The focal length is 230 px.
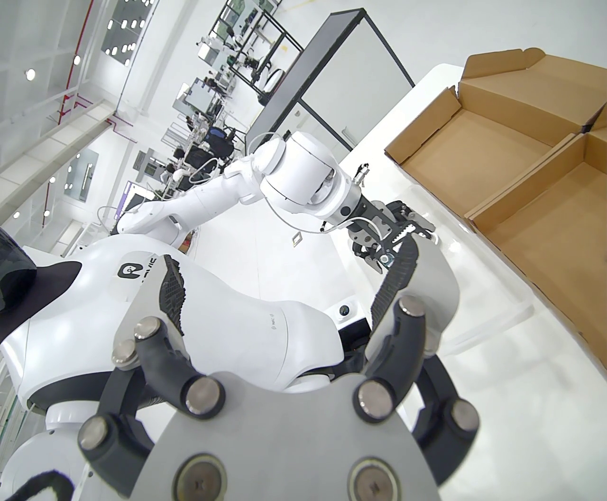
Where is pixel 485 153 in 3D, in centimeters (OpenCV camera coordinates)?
(43.0, -19.0, 46.4)

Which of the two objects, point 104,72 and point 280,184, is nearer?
point 280,184

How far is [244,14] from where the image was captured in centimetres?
384.7

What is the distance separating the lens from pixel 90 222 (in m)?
5.198

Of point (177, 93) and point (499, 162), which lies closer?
point (499, 162)

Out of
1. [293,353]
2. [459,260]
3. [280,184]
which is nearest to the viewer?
[280,184]

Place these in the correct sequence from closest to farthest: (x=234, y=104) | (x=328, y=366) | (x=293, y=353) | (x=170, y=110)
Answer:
1. (x=293, y=353)
2. (x=328, y=366)
3. (x=234, y=104)
4. (x=170, y=110)

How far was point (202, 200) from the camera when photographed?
52.2 centimetres

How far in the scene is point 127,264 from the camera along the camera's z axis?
35.9 cm

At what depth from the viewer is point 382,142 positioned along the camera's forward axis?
29.19 inches

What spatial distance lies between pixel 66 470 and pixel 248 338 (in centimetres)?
30.0

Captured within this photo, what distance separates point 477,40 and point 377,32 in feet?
4.063

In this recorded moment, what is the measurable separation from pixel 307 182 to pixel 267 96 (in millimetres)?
2620

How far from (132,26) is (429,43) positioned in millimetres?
5234

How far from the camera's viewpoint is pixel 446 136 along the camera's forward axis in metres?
0.556

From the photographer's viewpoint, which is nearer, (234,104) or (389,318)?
(389,318)

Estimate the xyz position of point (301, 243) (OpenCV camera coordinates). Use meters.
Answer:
(0.098, 0.027, 2.122)

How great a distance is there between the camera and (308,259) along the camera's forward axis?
76.45 inches

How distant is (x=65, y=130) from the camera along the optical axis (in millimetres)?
4289

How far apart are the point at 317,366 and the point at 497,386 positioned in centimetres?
33.3

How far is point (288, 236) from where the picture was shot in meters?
2.347

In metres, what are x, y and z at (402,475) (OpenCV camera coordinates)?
(0.024, 0.049, 0.043)

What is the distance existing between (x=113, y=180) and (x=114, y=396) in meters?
6.693
